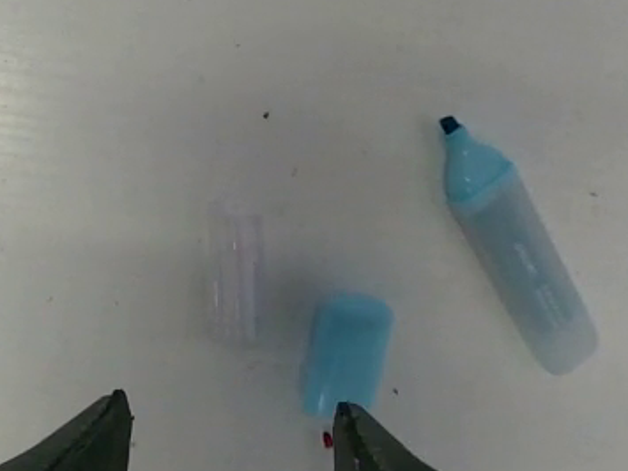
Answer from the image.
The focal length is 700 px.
the pale blue highlighter est. width: 0.024 metres
the light blue cap width across: 0.025 metres
the light blue cap real-world length: 0.040 metres
sensor-to-light blue cap distance: 0.221 metres
